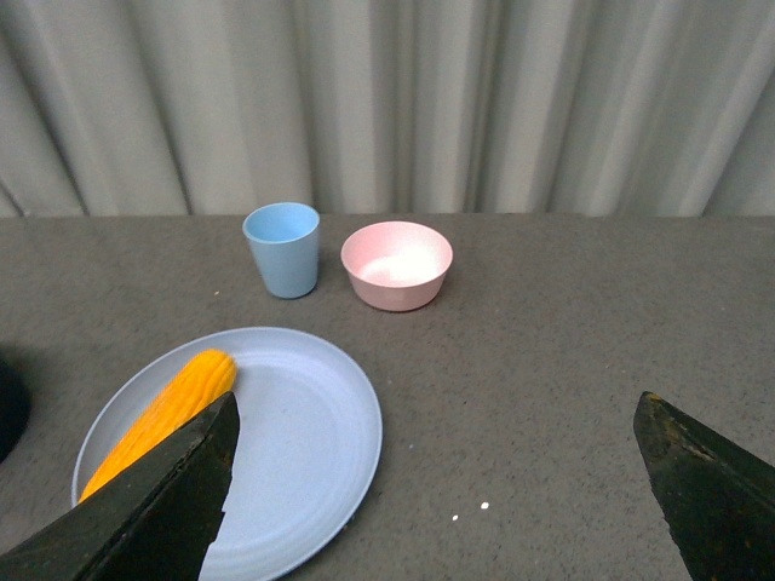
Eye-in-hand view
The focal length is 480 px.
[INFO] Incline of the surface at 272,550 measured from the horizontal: 25 deg
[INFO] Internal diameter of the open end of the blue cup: 7.1 cm
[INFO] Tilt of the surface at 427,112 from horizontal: 90 deg
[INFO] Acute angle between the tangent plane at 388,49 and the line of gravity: 0 deg
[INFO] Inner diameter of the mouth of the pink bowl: 11.0 cm
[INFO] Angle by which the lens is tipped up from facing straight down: 51 deg
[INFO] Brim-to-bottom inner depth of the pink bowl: 4.3 cm
